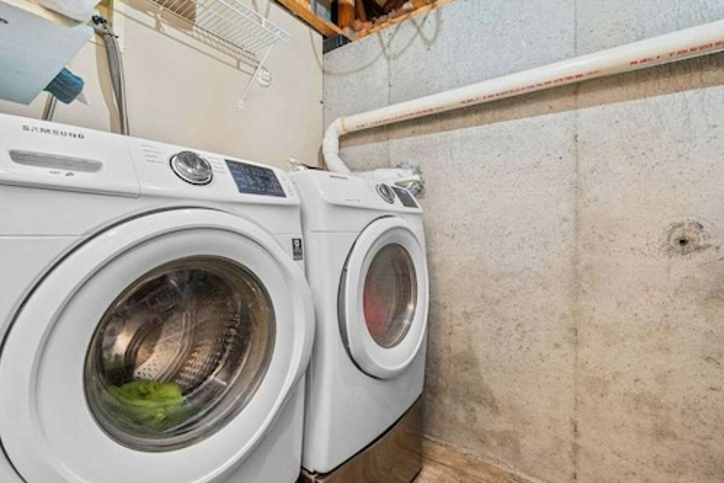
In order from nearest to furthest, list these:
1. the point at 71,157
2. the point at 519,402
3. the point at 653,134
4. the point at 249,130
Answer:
the point at 71,157 < the point at 653,134 < the point at 519,402 < the point at 249,130

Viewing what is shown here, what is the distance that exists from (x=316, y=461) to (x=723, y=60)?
1537 mm

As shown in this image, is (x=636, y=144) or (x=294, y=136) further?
(x=294, y=136)

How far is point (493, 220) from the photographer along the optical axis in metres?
1.29

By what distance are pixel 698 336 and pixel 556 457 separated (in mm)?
600

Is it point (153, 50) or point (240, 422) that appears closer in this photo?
point (240, 422)

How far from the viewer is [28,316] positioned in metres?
0.44

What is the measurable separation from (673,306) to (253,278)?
119 centimetres

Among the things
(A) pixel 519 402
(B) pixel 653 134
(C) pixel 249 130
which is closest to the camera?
(B) pixel 653 134

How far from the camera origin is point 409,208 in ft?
3.89

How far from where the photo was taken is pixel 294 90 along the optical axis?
5.54ft

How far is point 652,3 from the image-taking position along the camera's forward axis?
3.40 feet

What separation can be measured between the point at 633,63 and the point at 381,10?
4.68ft

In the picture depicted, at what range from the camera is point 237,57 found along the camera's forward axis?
1466 mm

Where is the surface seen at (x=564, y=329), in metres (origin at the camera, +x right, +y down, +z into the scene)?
(0.70, 0.31, 1.14)

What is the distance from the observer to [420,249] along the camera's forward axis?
119cm

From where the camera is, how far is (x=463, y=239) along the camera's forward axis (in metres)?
1.36

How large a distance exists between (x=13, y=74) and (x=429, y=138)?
49.7 inches

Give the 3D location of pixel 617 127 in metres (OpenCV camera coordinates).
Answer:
(0.81, -0.36, 1.08)

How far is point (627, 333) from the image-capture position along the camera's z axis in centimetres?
105

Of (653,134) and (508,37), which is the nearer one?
(653,134)

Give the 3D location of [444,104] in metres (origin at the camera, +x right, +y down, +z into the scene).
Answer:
(0.32, -0.52, 1.30)

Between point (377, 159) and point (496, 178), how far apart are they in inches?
22.2
